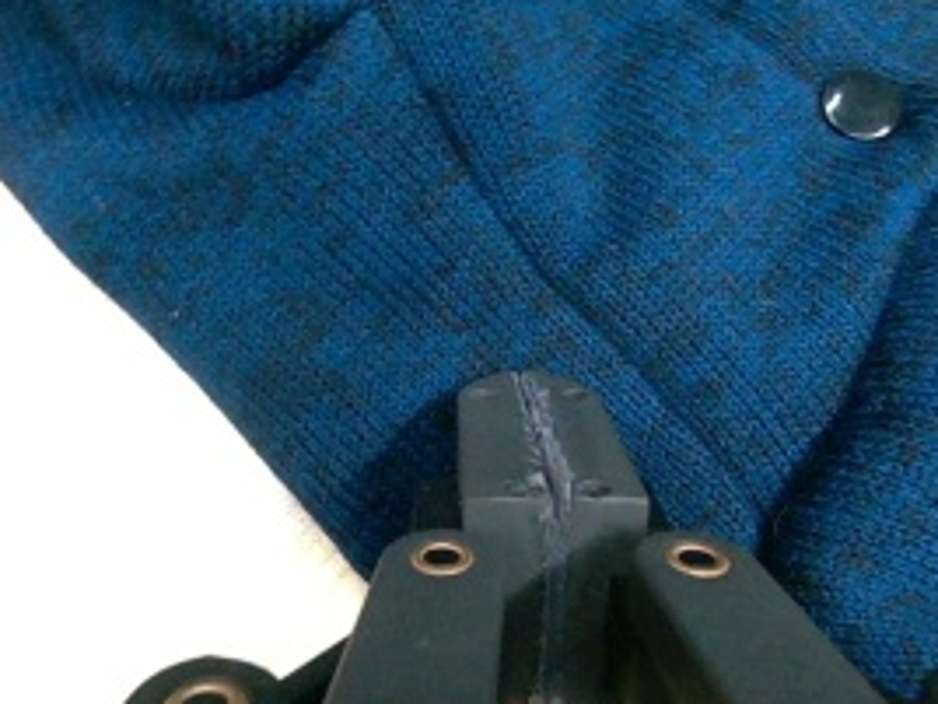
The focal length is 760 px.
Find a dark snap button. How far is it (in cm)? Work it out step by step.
Position in the image: (855, 103)
Opposite edges: (820, 106), (904, 106)
Span in the image = 904 - 820 = 84 px
Physical span ≈ 1.5 cm
Depth = focal length × physical span / span in the image = 760 × 1.5 / 84 = 13.6 cm
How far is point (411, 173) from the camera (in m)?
0.126
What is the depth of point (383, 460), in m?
0.103
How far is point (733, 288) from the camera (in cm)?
12.5
